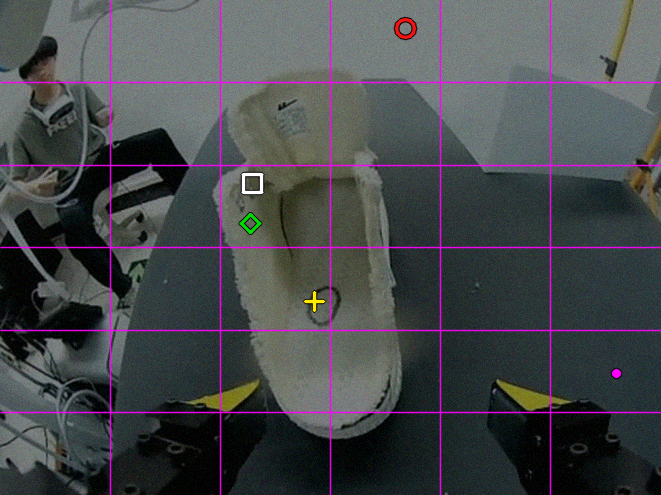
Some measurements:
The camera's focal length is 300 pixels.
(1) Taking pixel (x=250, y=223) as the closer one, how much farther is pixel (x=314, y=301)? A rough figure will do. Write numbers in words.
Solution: three centimetres
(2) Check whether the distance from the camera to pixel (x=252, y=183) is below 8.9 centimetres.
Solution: no
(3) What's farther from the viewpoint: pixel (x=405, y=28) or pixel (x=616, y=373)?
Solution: pixel (x=405, y=28)
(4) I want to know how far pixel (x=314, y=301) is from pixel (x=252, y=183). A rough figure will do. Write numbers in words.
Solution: nine centimetres
